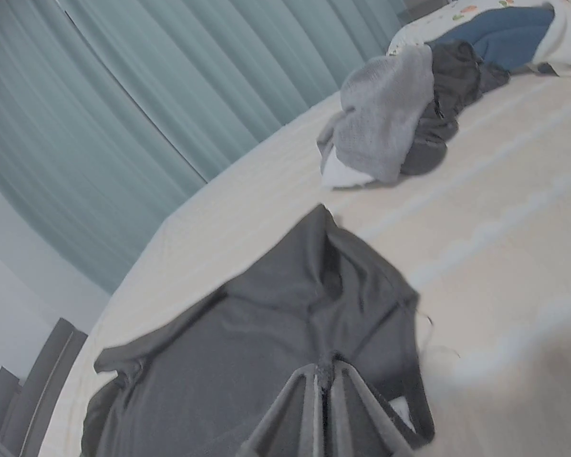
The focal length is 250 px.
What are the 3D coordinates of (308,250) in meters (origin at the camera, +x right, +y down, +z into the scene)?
(0.020, 0.020, 0.220)

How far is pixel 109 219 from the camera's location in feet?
5.59

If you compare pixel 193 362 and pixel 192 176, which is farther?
pixel 192 176

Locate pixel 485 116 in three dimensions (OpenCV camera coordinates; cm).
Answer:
(25.1, -14.9, 23.8)

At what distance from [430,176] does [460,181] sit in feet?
0.12

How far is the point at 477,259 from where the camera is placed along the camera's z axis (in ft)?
0.46

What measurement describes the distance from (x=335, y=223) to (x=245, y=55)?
1345mm

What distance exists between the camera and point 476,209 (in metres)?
0.17

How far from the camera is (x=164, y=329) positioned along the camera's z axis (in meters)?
0.34

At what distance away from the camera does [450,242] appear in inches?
6.47

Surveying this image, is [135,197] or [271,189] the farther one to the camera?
[135,197]

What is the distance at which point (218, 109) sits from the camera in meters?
1.34

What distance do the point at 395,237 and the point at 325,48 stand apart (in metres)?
1.38

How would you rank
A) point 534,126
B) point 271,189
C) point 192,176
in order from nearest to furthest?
point 534,126 < point 271,189 < point 192,176

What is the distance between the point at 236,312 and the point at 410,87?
0.33 metres

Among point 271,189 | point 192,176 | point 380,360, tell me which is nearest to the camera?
point 380,360

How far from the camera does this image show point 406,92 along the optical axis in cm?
24.1

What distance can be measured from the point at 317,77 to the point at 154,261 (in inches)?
47.86

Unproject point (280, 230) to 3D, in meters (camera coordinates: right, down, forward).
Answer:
(-0.007, 0.003, 0.355)

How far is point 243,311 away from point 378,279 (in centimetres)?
16.1

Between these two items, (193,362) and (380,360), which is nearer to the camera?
(380,360)

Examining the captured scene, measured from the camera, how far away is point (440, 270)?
0.509 feet

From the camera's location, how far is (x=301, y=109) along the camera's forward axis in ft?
4.42
